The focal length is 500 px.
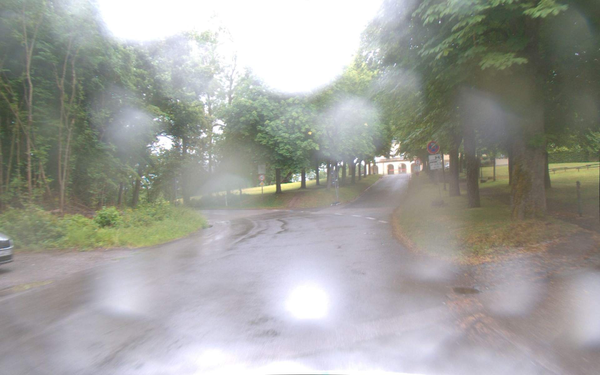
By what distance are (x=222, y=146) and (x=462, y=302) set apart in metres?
45.0

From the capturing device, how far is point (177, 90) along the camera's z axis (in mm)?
34657

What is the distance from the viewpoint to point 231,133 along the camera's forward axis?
46490 mm

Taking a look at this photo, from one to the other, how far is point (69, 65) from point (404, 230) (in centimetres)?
2054

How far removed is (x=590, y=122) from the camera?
28726mm

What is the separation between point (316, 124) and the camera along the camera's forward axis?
50.4 meters

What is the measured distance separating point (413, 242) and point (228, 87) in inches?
1875

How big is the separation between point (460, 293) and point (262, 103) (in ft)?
129

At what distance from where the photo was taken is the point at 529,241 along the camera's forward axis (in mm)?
10329

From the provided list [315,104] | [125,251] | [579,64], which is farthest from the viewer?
[315,104]

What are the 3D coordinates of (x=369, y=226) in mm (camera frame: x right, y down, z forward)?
(2589, 1613, 20267)

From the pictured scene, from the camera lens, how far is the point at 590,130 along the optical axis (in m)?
28.5

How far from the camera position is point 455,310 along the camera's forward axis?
6.51m

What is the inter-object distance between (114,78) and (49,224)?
13265 millimetres

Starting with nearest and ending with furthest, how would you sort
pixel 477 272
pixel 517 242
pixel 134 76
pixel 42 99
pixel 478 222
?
pixel 477 272
pixel 517 242
pixel 478 222
pixel 42 99
pixel 134 76

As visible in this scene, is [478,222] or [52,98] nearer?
[478,222]

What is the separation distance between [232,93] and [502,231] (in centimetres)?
4740

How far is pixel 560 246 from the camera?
32.3ft

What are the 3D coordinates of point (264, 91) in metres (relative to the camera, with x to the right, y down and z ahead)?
(-3.77, -8.25, 47.02)

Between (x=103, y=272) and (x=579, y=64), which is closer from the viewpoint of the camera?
(x=103, y=272)

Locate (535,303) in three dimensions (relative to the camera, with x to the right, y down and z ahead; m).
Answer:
(3.03, 1.49, 6.63)

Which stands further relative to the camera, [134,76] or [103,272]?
[134,76]

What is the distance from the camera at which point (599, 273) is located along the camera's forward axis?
767cm
